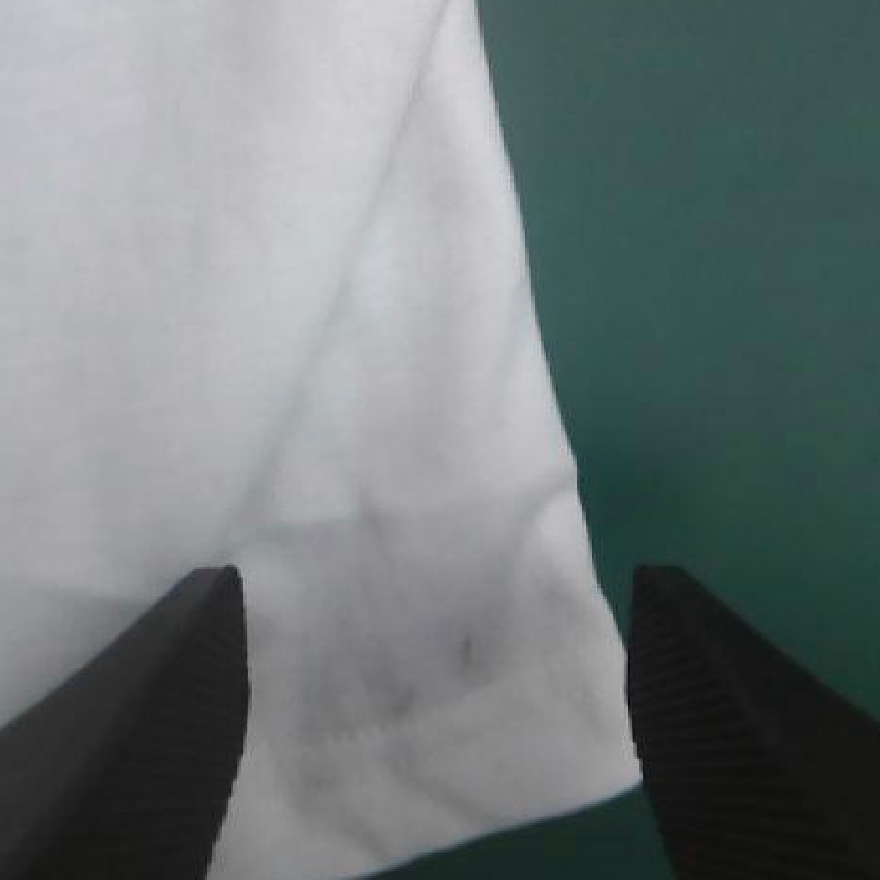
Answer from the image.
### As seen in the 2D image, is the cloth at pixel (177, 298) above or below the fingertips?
above

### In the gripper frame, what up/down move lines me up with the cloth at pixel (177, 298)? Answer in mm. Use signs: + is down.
-35

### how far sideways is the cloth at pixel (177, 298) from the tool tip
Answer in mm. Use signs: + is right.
-39

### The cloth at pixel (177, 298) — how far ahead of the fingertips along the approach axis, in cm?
3.8

